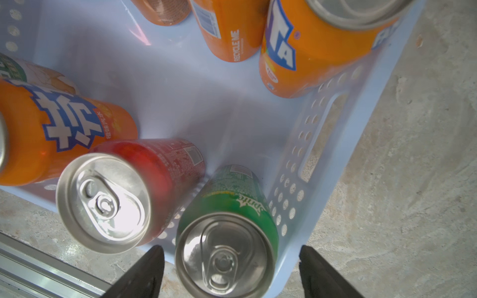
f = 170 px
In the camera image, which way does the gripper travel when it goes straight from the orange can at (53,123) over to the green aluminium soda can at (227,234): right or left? right
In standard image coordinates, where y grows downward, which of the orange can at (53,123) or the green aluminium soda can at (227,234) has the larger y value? the green aluminium soda can
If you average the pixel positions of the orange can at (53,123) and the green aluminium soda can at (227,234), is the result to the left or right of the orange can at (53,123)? right
